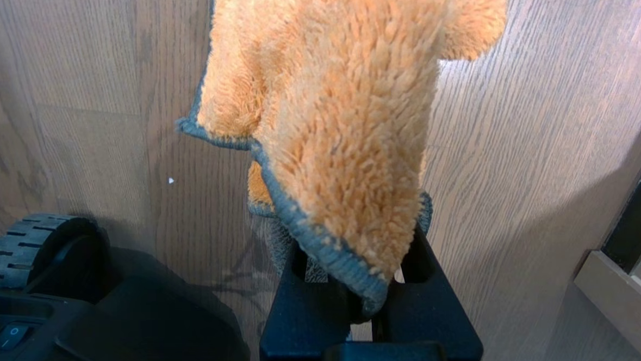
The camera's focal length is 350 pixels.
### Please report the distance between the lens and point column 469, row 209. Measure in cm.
Its depth is about 44 cm.

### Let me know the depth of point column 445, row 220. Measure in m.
The camera is 0.45 m from point column 445, row 220.

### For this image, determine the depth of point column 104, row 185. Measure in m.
I'd say 0.46 m.

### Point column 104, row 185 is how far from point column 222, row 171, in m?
About 0.16 m, straight-line.

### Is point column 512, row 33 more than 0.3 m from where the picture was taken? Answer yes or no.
yes

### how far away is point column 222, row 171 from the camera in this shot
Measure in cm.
It's about 44 cm away.

